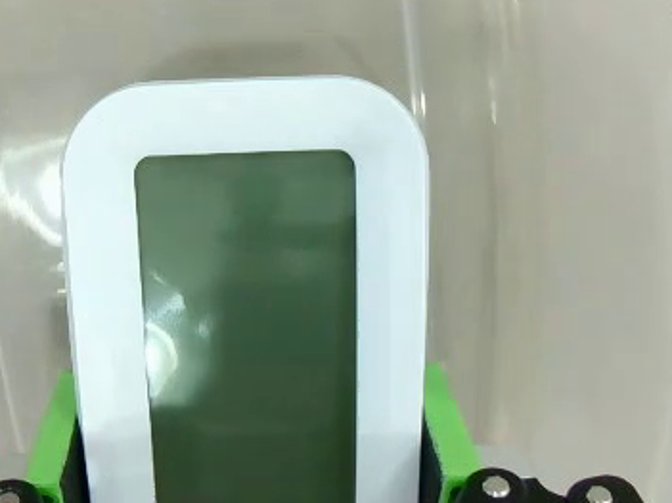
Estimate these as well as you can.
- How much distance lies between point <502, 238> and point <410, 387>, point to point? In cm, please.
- Somewhere around 8.1 cm.
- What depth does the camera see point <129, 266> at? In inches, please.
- About 4.4 in.
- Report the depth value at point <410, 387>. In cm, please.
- Roughly 12.1 cm from the viewpoint.
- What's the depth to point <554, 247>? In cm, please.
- Its depth is about 19.2 cm.
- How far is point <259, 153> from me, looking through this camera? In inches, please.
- 4.4 in.
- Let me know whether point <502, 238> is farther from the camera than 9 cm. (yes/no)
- Yes.
